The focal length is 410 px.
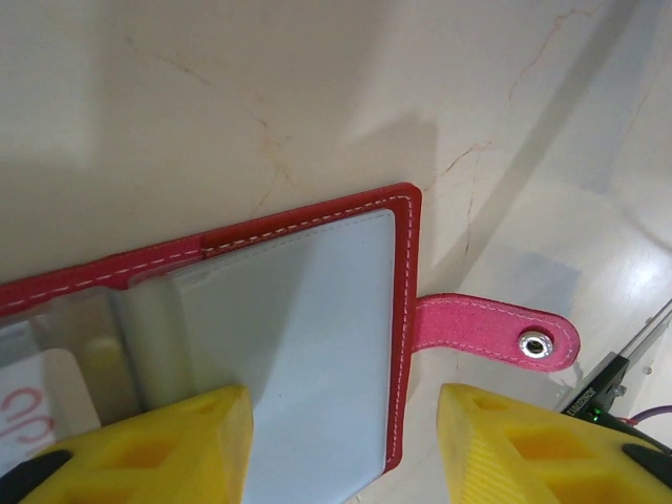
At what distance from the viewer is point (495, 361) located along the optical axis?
195 mm

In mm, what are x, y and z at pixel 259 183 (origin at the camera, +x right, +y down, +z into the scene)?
(-15, -13, 81)

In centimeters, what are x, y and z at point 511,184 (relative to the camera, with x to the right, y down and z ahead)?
(6.1, -2.4, 14.4)

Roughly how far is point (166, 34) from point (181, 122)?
1.3 centimetres

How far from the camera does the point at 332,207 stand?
0.09 metres

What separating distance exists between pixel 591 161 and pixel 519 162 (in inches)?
2.56

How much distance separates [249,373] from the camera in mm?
89

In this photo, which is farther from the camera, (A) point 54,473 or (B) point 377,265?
(B) point 377,265

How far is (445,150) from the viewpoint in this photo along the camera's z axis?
114 millimetres

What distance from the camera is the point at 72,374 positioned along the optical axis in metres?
0.07

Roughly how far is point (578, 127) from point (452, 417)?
0.440 feet

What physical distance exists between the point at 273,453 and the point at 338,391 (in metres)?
0.02

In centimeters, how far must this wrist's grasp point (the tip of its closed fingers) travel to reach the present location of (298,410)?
1.5

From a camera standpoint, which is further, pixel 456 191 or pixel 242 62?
pixel 456 191

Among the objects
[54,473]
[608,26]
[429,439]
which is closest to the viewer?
[54,473]

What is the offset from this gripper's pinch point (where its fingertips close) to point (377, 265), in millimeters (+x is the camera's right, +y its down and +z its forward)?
(9, -31, 9)

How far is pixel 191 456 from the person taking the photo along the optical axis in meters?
0.06

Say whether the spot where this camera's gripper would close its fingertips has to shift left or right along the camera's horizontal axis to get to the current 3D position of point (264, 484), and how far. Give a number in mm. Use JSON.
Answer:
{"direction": "left", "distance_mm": 20}

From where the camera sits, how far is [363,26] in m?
0.08

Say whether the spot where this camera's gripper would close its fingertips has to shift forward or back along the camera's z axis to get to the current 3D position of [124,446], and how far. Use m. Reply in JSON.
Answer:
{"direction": "back", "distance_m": 0.025}

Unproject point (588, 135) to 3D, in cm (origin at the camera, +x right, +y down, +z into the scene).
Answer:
(10.5, -4.8, 17.0)

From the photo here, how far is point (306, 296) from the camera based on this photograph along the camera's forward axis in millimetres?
92

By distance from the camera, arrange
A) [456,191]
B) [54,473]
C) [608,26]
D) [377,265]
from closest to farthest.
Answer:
[54,473], [377,265], [456,191], [608,26]

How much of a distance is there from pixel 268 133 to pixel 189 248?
26 mm

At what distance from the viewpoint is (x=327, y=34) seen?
3.09 inches

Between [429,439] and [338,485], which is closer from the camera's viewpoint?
[338,485]

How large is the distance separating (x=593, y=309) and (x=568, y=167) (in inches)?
5.95
